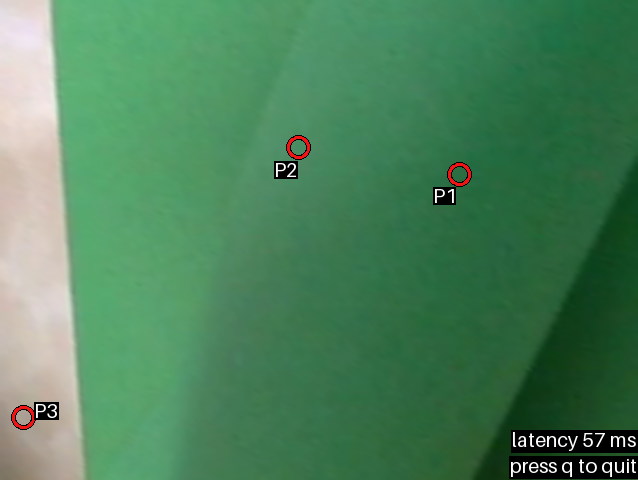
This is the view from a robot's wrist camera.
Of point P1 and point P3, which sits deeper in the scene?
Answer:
point P3
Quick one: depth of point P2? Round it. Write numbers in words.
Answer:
seven centimetres
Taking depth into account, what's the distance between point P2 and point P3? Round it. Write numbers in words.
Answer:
eight centimetres
